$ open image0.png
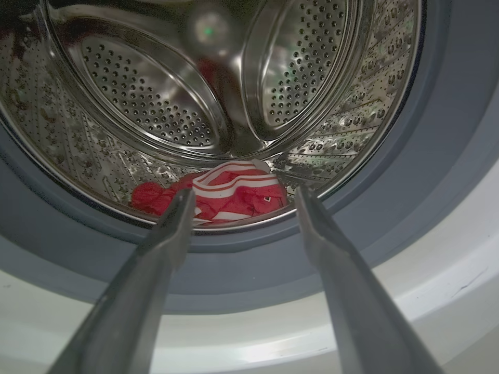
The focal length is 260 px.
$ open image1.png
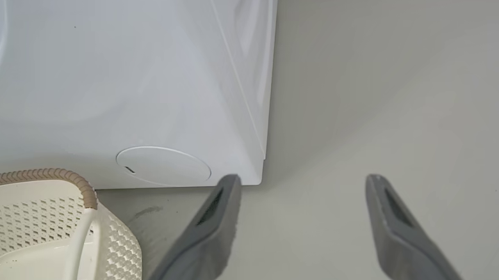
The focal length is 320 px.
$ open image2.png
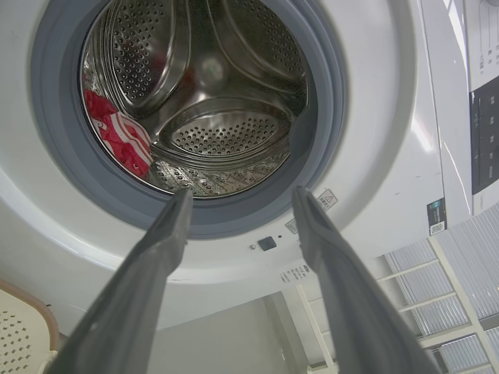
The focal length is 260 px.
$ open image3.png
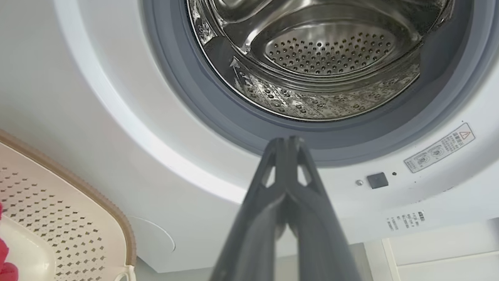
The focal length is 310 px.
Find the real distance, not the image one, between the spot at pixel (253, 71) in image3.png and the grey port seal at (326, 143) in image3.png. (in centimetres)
approximately 40.0 cm
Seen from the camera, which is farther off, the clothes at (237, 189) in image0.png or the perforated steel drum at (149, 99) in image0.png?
the perforated steel drum
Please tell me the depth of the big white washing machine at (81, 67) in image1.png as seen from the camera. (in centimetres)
approximately 28.9 cm
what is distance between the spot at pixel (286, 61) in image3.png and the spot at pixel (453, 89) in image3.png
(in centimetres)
approximately 49.2 cm
